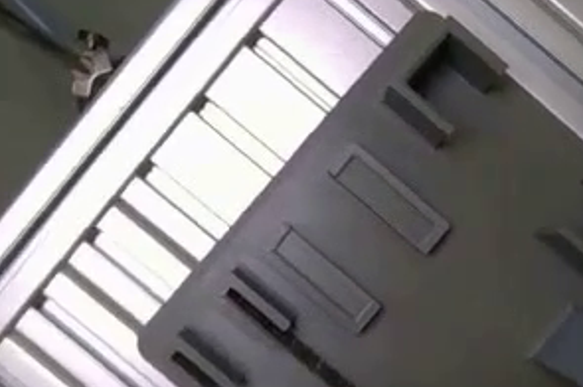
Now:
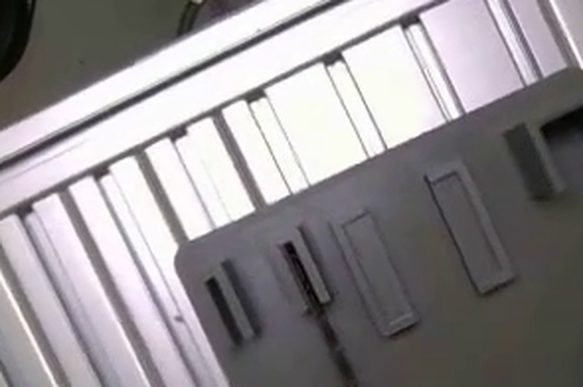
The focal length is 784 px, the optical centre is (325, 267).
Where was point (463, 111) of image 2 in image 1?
[338, 97]
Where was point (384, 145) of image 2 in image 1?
[281, 160]
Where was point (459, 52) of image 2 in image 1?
[311, 45]
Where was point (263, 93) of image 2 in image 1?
[152, 162]
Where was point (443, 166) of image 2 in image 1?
[340, 156]
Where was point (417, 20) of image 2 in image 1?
[261, 34]
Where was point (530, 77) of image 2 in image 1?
[386, 38]
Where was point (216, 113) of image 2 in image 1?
[117, 200]
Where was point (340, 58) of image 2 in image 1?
[207, 99]
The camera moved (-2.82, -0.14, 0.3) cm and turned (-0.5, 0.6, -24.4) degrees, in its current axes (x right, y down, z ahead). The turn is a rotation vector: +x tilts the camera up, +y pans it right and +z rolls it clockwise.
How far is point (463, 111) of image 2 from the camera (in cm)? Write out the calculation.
Match in image 1: (338, 97)
Lens distortion: small
With the camera's turn undone = (338, 97) rotated by (0.5, -0.6, 24.4) degrees = (401, 109)
Parallax in x = 401 - 463 = -62 px
Pixels from centre = 401 - 325 = 76 px
Depth = (focal length * move right - pixels from centre * move ahead) / parallax = (784 * (-2.82) - 76 * 0.3) / (-62) = (-2210.88 - 22.8) / (-62) = -2233.68 / (-62) = 36.0 cm
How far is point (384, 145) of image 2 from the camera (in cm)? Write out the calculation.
Match in image 1: (281, 160)
Lens distortion: small
With the camera's turn undone = (281, 160) rotated by (0.5, -0.6, 24.4) degrees = (323, 143)
Parallax in x = 323 - 384 = -61 px
Pixels from centre = 323 - 325 = -2 px
Depth = (focal length * move right - pixels from centre * move ahead) / parallax = (784 * (-2.82) - (-2) * 0.3) / (-61) = (-2210.88 - (-0.6)) / (-61) = -2210.28 / (-61) = 36.2 cm
